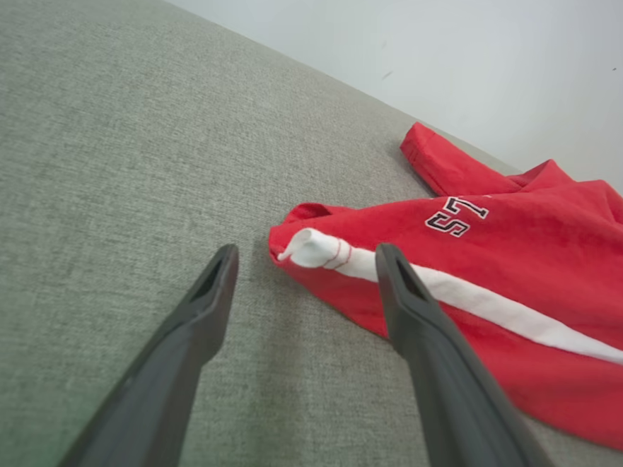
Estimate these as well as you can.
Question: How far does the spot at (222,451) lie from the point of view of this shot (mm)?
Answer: 103 mm

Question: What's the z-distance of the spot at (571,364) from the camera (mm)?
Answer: 169 mm

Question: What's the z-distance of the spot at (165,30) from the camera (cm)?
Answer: 23.2 cm

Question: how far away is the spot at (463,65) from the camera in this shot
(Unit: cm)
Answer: 56.5 cm

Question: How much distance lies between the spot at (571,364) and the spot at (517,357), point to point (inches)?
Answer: 1.1 in

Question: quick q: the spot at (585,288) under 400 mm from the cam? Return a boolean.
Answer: true

